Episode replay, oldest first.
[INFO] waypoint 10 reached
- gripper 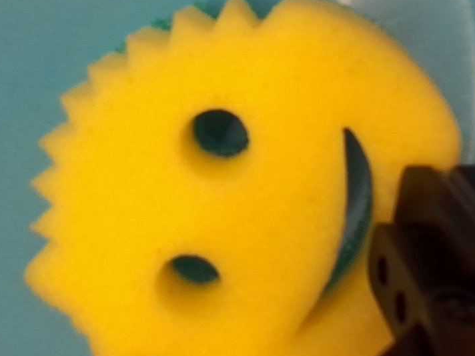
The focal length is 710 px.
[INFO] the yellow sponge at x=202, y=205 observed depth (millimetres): 163
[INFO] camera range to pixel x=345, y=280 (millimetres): 176
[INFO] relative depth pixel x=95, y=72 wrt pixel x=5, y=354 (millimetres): -63
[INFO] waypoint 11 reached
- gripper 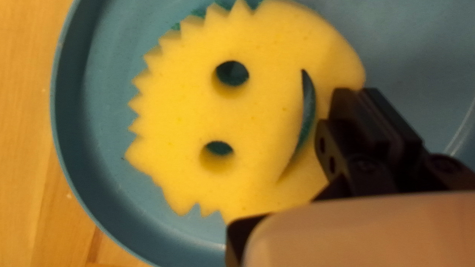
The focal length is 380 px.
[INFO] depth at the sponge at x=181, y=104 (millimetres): 162
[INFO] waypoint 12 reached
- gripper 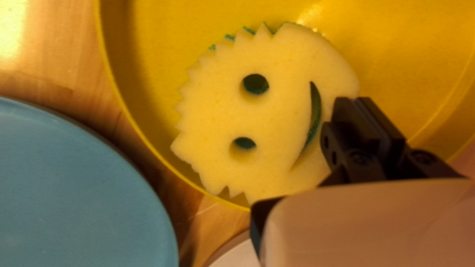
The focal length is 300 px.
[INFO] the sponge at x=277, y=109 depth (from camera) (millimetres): 158
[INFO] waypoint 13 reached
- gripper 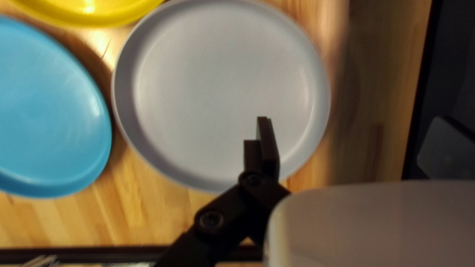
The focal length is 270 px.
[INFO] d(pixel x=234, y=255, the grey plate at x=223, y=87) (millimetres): 267
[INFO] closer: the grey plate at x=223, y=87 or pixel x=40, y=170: grey plate at x=223, y=87
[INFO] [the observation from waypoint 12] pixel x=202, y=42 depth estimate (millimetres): 183
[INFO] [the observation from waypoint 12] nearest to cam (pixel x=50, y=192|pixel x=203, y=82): pixel x=203, y=82
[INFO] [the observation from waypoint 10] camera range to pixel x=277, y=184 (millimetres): 163
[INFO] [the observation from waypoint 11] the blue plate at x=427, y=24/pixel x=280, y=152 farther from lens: blue plate at x=427, y=24
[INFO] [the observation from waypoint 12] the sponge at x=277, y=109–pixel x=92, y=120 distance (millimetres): 125
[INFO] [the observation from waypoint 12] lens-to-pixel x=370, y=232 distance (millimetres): 68
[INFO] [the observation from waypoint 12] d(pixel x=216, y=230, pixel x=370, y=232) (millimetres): 196
